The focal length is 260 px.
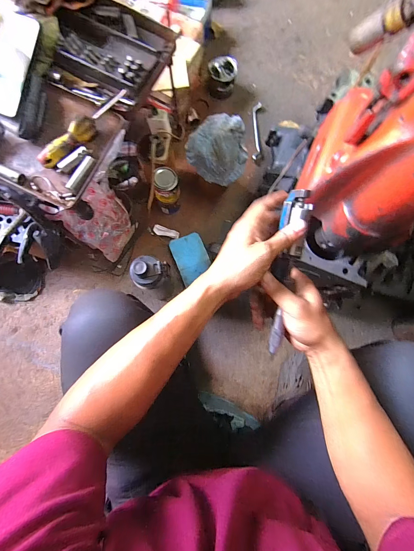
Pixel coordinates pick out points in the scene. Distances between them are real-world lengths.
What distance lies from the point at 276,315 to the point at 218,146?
492 mm

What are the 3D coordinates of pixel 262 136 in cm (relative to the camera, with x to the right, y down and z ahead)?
(19.1, -48.0, 90.0)

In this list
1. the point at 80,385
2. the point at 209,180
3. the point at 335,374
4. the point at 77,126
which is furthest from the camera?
the point at 209,180

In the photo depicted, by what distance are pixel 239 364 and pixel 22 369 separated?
2.056 feet

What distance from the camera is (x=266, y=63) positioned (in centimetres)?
96.1

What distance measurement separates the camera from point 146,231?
2.645ft

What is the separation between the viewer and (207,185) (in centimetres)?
82.9

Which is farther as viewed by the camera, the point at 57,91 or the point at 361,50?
the point at 57,91

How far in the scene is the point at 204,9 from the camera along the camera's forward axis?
0.871 m

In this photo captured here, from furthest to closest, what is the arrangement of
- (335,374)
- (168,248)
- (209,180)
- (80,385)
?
(168,248)
(209,180)
(335,374)
(80,385)

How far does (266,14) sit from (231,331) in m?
1.207

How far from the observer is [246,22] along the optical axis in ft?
3.266

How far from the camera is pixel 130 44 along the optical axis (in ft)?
1.631

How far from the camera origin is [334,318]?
80.0cm

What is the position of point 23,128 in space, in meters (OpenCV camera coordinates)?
(-0.334, -0.266, 0.473)

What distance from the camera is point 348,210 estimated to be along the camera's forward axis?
0.366 m

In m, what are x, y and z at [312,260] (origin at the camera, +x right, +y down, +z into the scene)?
(0.200, -0.029, 0.494)

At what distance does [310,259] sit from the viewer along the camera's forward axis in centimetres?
49.4

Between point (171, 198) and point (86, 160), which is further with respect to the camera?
point (171, 198)

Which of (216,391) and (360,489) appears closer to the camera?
(360,489)

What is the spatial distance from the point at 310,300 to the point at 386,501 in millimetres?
243

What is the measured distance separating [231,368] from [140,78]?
724mm

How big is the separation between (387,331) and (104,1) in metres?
1.073
